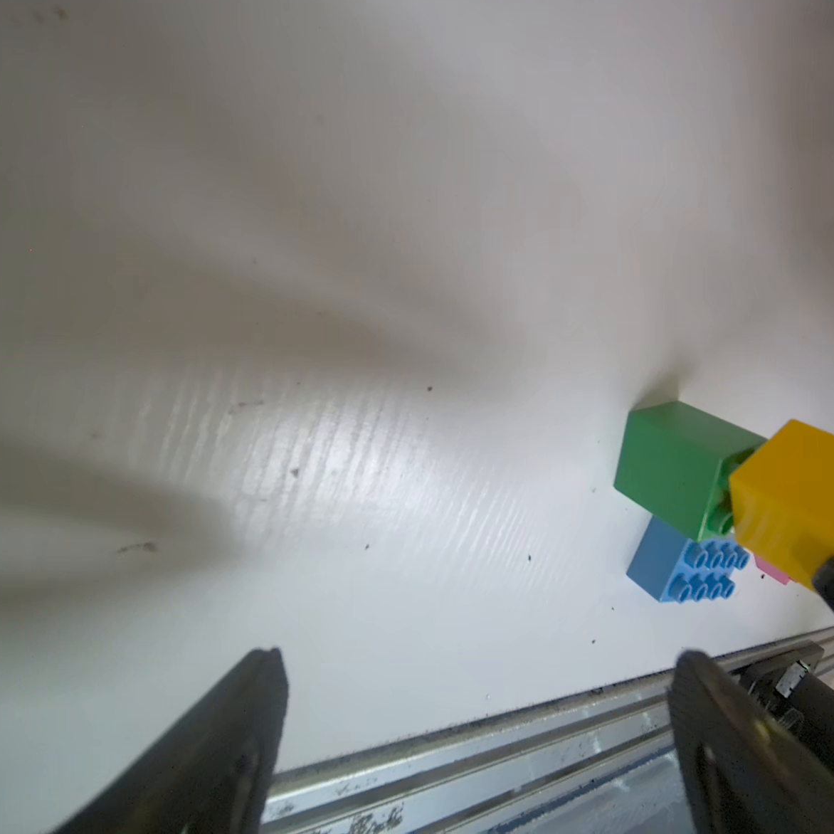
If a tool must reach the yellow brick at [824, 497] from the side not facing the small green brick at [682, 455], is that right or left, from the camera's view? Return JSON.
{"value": "right"}
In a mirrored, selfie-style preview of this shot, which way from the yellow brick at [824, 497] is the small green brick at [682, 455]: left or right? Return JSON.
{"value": "right"}
